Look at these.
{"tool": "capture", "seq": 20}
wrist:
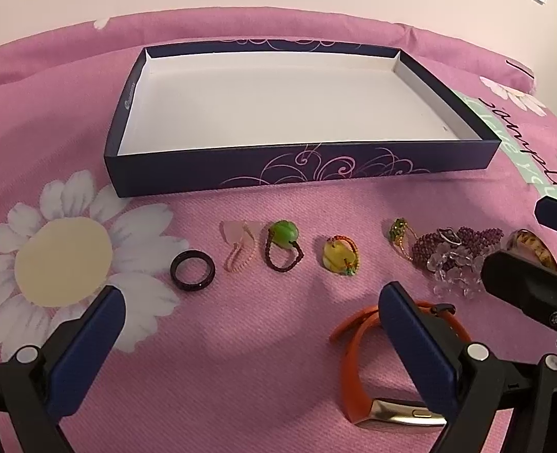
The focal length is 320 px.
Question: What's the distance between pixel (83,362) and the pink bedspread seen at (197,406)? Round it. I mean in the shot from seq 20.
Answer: A string stretched from pixel (83,362) to the pink bedspread seen at (197,406) would measure 0.06m.

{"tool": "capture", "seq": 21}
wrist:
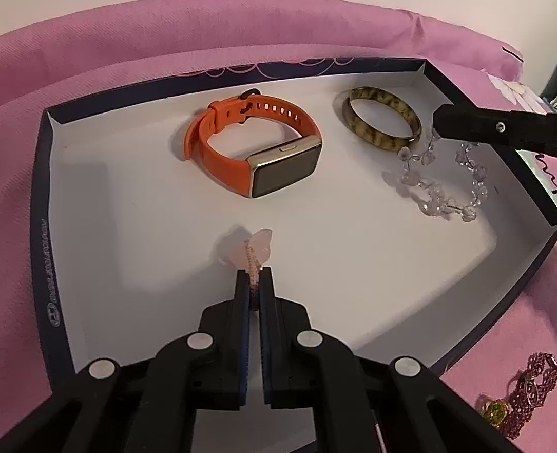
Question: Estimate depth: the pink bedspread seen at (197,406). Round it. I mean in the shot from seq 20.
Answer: The range from the camera to the pink bedspread seen at (197,406) is 0.11m.

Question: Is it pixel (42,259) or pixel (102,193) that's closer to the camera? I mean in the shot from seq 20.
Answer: Looking at pixel (42,259) and pixel (102,193), what sits nearer the lens is pixel (42,259).

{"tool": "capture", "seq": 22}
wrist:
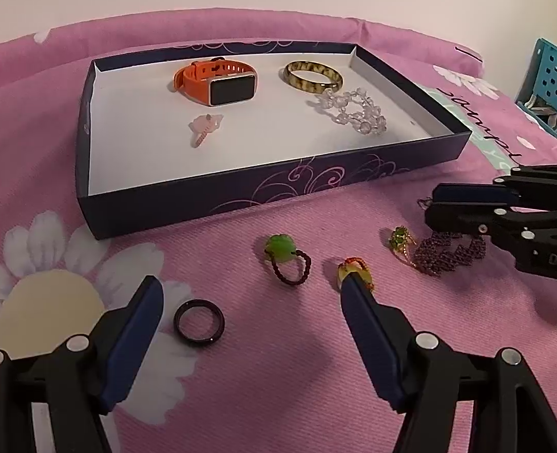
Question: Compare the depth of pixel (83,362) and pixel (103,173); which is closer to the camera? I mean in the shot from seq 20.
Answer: Between pixel (83,362) and pixel (103,173), the one that comes first in depth is pixel (83,362).

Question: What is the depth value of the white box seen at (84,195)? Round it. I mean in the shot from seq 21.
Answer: Looking through the camera, the white box seen at (84,195) is about 0.14m away.

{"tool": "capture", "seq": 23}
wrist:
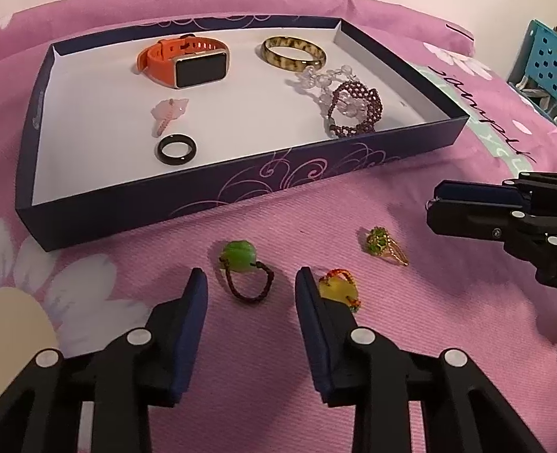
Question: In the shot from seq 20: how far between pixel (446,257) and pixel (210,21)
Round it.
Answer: Pixel (446,257) and pixel (210,21) sit about 0.37m from each other.

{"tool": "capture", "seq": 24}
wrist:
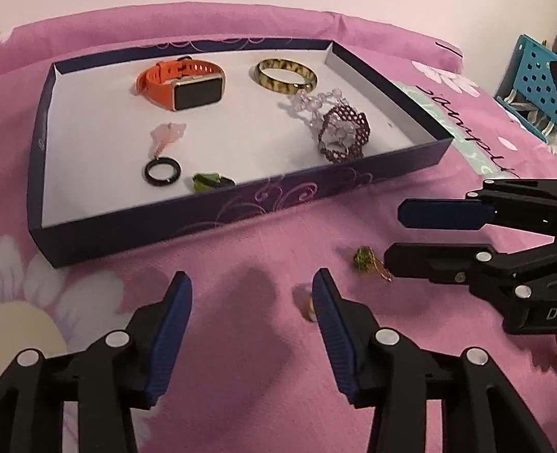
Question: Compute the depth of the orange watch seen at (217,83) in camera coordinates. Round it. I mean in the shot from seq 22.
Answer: The photo places the orange watch seen at (217,83) at a depth of 0.22m.

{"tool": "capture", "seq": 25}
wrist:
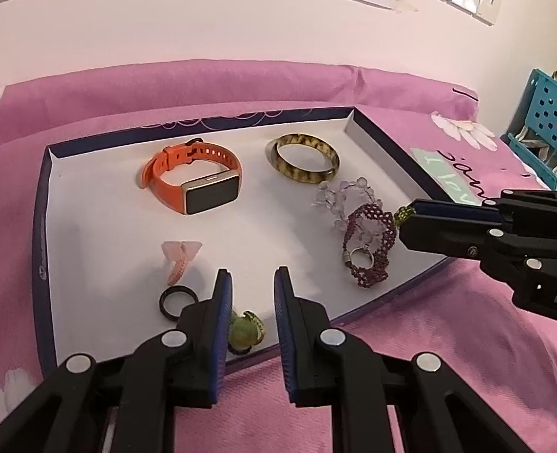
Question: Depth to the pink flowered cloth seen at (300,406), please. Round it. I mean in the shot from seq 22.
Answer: The z-distance from the camera to the pink flowered cloth seen at (300,406) is 0.12m.

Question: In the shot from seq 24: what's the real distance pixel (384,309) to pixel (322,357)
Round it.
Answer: The distance from pixel (384,309) to pixel (322,357) is 0.04m.

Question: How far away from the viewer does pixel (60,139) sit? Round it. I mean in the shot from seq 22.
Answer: Along the camera's viewing axis, pixel (60,139) is 0.18m out.

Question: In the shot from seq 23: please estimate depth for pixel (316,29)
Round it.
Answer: Seen from the camera, pixel (316,29) lies at a depth of 0.29m.

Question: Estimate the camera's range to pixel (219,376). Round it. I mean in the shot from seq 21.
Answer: The camera is separated from pixel (219,376) by 0.07m.

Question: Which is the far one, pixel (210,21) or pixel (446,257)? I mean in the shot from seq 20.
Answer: Of pixel (210,21) and pixel (446,257), the one sitting further away is pixel (210,21).

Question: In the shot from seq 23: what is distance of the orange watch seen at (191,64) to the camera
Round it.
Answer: The distance from the camera to the orange watch seen at (191,64) is 0.19m.

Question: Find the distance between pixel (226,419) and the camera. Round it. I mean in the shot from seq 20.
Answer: The estimated depth of pixel (226,419) from the camera is 0.11m.

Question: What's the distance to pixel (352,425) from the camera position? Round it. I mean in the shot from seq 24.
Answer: The photo places pixel (352,425) at a depth of 0.12m.

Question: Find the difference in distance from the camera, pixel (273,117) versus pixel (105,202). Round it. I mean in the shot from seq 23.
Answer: Measured from the camera, pixel (273,117) sits behind pixel (105,202) by 0.09m.

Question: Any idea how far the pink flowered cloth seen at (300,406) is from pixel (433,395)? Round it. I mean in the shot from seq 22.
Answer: The actual distance between the pink flowered cloth seen at (300,406) and pixel (433,395) is close to 0.07m.

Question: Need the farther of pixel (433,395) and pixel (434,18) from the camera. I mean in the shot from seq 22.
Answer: Seen from the camera, of pixel (433,395) and pixel (434,18) the further one is pixel (434,18).

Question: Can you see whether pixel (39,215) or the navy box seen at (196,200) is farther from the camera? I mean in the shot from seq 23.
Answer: Between pixel (39,215) and the navy box seen at (196,200), the object deeper in the scene is the navy box seen at (196,200).

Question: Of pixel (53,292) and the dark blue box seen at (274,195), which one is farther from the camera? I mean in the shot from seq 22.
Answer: Between the dark blue box seen at (274,195) and pixel (53,292), the greater distance from the camera belongs to the dark blue box seen at (274,195).

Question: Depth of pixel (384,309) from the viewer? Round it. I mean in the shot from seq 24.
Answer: In camera coordinates, pixel (384,309) has a depth of 0.16m.

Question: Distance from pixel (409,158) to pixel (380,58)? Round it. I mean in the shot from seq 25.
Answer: The real-world distance between pixel (380,58) and pixel (409,158) is approximately 0.22m.

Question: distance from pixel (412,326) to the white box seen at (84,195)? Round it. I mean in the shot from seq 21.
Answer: The direct distance between pixel (412,326) and the white box seen at (84,195) works out to 0.17m.

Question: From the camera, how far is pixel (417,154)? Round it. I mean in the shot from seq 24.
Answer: The z-distance from the camera to pixel (417,154) is 0.21m.

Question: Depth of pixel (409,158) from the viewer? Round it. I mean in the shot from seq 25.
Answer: The camera is separated from pixel (409,158) by 0.27m.

